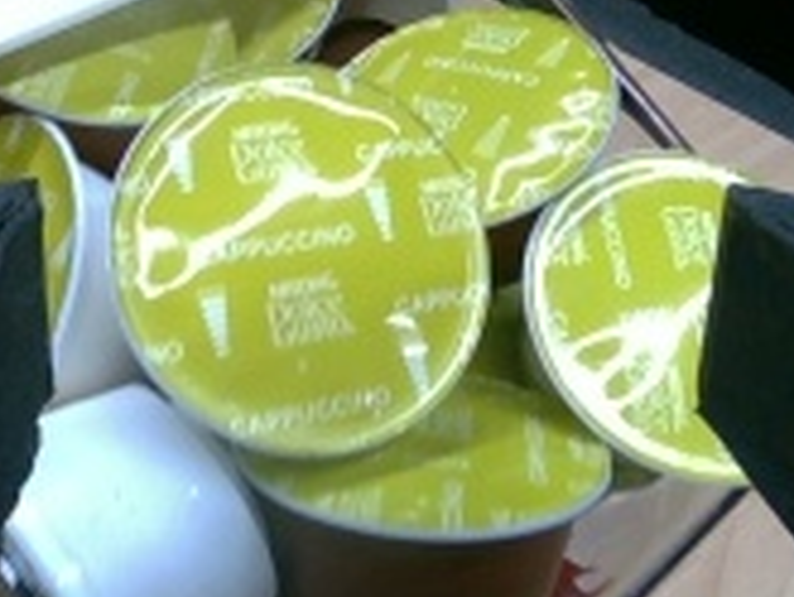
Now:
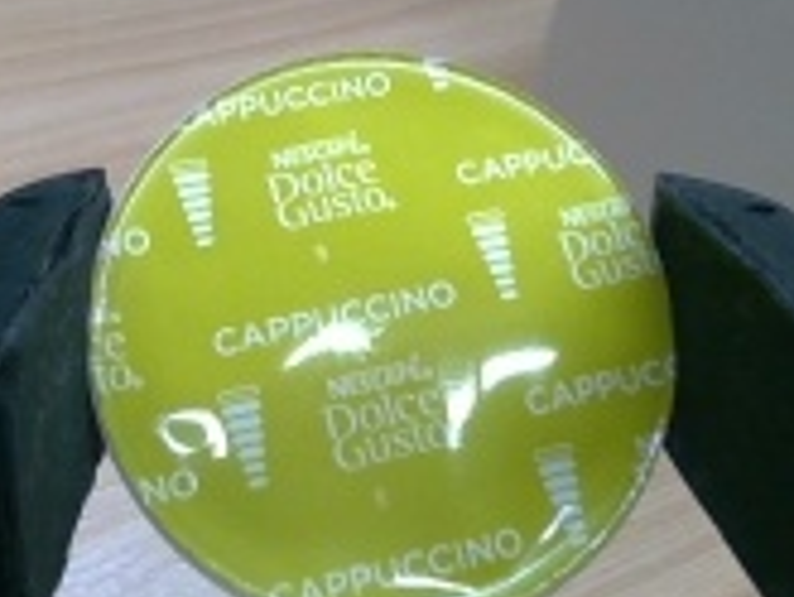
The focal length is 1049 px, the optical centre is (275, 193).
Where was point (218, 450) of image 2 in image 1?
moved
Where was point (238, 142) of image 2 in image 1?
moved
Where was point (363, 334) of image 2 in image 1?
moved
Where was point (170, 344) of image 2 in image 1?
moved
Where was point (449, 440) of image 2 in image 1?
moved
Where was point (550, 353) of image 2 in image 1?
moved
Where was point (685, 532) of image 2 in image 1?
out of view
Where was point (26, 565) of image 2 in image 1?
on the gripper
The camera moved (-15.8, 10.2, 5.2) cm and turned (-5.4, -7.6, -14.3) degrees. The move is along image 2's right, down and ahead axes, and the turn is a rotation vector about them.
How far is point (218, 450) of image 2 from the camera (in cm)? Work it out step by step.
Same point in image 1: it moved, so can't triangulate
Depth by eye ≈ 7.6 cm
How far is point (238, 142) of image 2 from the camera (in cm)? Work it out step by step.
Same point in image 1: it moved, so can't triangulate
Depth by eye ≈ 8.3 cm
